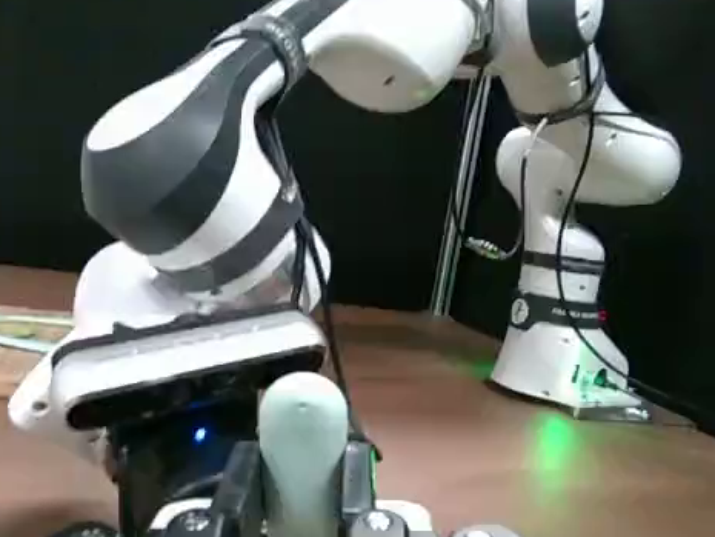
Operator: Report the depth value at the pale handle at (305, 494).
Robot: Its depth is about 0.143 metres.
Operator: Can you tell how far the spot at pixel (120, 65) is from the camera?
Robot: Its depth is about 1.268 metres.
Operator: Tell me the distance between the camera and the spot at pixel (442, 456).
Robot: Roughly 0.594 metres from the viewpoint.
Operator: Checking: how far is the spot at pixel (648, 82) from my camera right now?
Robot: Depth: 1.052 metres.
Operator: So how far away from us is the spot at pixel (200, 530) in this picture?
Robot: The camera is 0.104 metres from the spot at pixel (200, 530).
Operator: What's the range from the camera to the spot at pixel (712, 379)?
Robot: Somewhere near 0.863 metres.
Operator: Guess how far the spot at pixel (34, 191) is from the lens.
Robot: Close to 1.249 metres.
